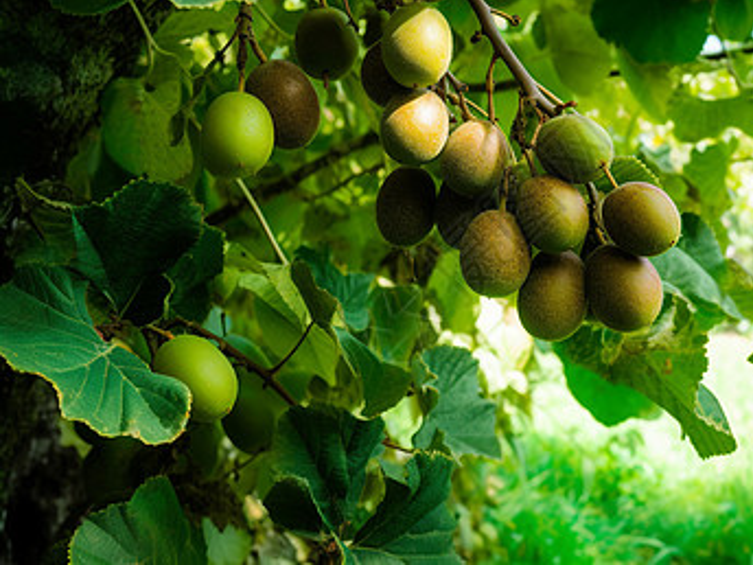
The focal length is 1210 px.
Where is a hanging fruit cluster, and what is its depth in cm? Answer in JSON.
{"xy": [467, 163], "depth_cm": 73.4}
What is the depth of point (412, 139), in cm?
73.3
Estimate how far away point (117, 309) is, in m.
0.789
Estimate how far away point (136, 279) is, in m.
0.786
